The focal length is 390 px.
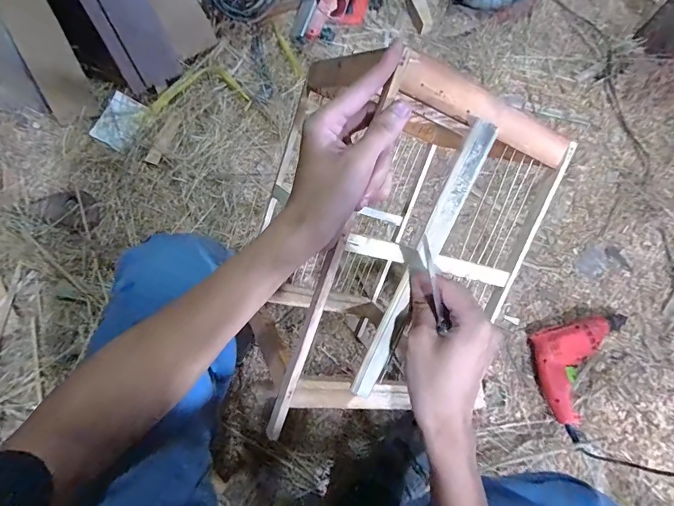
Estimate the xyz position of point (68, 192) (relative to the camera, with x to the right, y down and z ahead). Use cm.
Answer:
(-63.4, -14.3, 91.9)

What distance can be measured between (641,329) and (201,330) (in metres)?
0.94

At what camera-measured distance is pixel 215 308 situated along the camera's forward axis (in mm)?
285

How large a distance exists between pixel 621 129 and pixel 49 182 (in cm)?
139.9

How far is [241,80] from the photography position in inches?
39.02

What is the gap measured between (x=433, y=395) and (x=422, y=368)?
0.069 ft

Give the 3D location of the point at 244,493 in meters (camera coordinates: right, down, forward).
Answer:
(-0.137, 0.358, 0.584)

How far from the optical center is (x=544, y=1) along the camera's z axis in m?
1.10

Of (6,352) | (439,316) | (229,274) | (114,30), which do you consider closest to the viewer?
(229,274)

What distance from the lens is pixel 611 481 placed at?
74.8 centimetres

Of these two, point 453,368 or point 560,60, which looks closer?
point 453,368

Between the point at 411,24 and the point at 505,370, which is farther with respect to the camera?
the point at 411,24

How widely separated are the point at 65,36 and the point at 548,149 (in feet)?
3.63

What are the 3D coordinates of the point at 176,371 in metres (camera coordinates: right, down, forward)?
(-0.120, 0.089, 0.293)

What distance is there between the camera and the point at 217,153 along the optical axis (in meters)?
0.95

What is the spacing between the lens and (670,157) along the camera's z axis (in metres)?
0.94

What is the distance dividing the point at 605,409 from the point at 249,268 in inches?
32.87

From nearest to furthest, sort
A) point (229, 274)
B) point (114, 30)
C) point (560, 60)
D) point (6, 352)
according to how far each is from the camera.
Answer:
point (229, 274), point (6, 352), point (114, 30), point (560, 60)

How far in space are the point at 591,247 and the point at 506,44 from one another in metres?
0.58

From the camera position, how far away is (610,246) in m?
0.91

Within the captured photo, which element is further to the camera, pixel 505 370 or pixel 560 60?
pixel 560 60

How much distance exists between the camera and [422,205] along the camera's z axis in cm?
92.8

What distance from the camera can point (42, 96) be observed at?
3.112 ft
